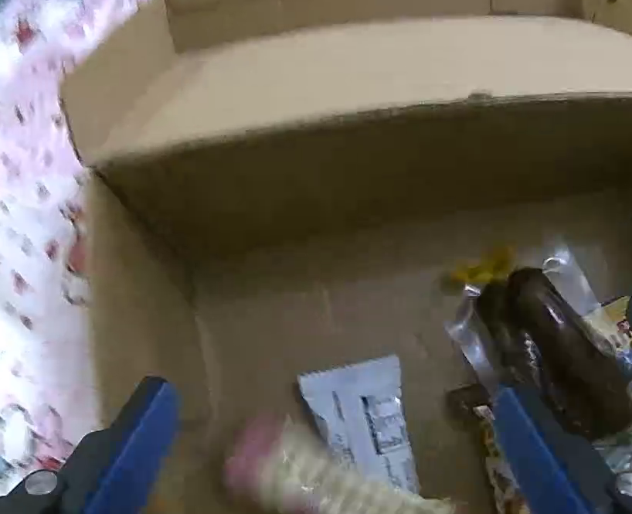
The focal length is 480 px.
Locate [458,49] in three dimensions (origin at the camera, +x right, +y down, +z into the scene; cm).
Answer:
(6.1, -9.1, 18.7)

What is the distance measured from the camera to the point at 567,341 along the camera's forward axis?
0.18 m

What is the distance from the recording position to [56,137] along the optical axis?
0.34m

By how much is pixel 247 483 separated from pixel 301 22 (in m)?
0.26

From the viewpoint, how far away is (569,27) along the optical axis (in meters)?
0.23

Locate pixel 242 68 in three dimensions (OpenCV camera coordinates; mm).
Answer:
(-34, -86, 204)

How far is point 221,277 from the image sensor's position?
0.23 metres

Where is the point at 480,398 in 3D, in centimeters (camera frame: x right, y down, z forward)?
(7.5, 6.5, 20.2)

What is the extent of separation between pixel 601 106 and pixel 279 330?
167 millimetres

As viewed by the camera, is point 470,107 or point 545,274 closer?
point 470,107

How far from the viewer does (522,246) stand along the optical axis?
0.23 meters

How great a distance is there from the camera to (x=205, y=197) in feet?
0.54

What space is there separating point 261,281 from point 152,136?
10.2 centimetres

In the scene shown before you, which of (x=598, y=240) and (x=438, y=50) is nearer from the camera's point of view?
(x=438, y=50)

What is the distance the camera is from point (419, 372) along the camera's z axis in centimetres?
21.0

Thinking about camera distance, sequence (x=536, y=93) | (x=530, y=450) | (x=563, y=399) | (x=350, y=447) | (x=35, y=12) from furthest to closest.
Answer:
(x=35, y=12) → (x=350, y=447) → (x=563, y=399) → (x=536, y=93) → (x=530, y=450)

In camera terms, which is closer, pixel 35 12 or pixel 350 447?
pixel 350 447

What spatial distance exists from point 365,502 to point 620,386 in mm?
118

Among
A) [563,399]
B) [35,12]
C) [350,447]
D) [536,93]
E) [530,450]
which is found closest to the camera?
[530,450]

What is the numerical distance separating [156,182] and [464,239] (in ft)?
0.49

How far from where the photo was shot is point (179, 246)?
202 mm

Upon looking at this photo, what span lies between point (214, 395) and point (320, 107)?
0.467 feet

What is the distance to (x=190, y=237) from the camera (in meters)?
0.19
